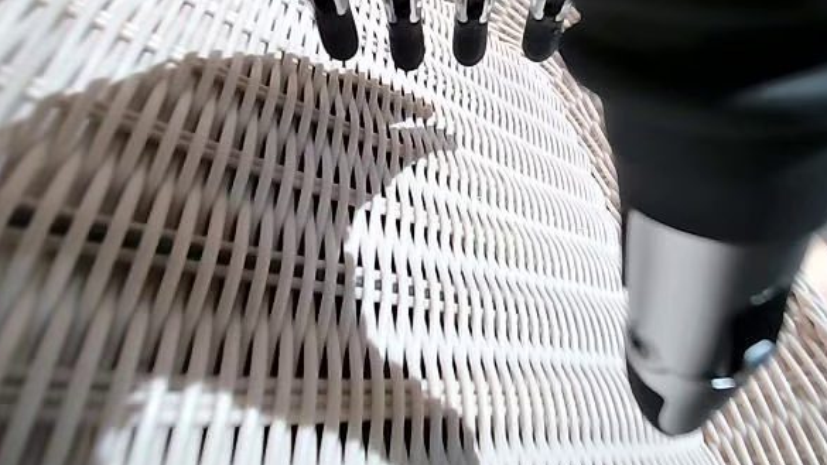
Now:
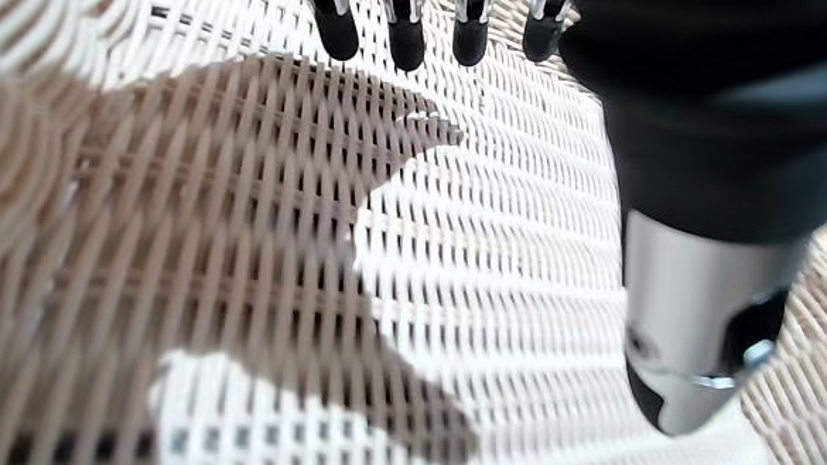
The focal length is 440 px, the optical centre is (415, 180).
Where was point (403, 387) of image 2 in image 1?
[279, 237]
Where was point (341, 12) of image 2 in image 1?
on the gripper
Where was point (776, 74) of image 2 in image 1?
on the gripper
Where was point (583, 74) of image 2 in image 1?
on the gripper
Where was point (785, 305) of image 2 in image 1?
on the gripper
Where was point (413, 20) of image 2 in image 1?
on the gripper
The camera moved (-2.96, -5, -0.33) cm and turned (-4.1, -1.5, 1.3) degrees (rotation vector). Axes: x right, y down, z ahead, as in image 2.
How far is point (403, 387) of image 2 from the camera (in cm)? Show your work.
In image 1: (279, 237)
Lens distortion: small
With the camera's turn undone = (279, 237) rotated by (4.1, 1.5, -1.3) degrees = (293, 208)
Parallax in y = 208 - 387 = -179 px
Pixels from centre = 208 - 180 = 28 px
Depth = (focal length × move down - pixels from centre × move ahead) / parallax = (440 × (-5) - 28 × (-0.33)) / (-179) = (-2200 - (-9.24)) / (-179) = -2190.76 / (-179) = 12.2 cm
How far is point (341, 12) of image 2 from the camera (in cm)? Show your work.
In image 1: it moves with the camera, so can't triangulate
Depth by eye ≈ 12.8 cm
